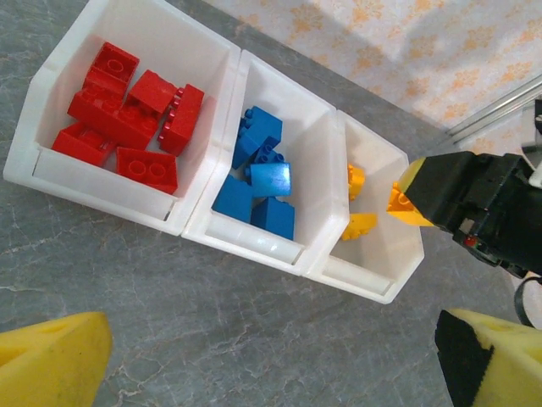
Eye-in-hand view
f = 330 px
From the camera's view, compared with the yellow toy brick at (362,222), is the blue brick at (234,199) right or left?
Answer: left
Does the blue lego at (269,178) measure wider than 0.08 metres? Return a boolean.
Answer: false
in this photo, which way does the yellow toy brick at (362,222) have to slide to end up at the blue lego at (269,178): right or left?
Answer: left
